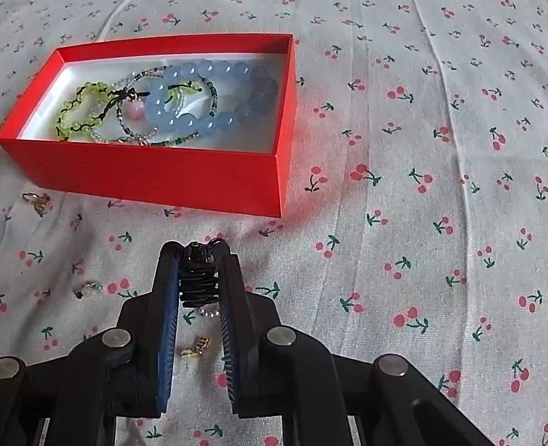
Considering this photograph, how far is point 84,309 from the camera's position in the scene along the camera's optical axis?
0.188 m

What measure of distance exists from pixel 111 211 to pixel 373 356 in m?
0.175

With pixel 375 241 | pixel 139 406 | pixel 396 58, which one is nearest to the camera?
pixel 139 406

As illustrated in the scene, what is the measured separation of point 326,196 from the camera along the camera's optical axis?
0.208m

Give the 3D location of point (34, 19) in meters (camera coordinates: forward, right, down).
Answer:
(0.321, -0.283, -0.244)

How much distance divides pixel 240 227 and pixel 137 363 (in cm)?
14.0

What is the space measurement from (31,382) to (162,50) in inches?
8.64

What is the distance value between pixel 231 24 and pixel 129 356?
0.277 m

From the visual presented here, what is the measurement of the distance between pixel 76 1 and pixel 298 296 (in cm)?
41.4

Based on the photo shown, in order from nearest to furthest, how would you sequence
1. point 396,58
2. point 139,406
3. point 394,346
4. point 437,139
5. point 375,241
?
point 139,406, point 394,346, point 375,241, point 437,139, point 396,58

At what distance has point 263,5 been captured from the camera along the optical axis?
0.286m

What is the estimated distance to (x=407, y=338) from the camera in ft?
0.561

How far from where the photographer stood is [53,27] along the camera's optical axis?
303 mm

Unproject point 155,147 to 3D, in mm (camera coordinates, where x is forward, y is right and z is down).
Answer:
(164, -56, -36)

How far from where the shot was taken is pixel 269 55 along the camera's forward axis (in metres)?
0.209

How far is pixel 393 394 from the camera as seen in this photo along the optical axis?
0.063 metres

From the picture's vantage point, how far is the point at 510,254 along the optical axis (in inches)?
7.23

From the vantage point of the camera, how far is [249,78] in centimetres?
20.4

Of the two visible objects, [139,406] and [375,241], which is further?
[375,241]

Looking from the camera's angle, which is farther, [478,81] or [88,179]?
[478,81]

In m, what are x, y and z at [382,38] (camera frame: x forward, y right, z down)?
(0.262, 0.094, -0.144)

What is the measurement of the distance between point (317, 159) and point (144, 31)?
20.0cm

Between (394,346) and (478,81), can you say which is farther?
(478,81)
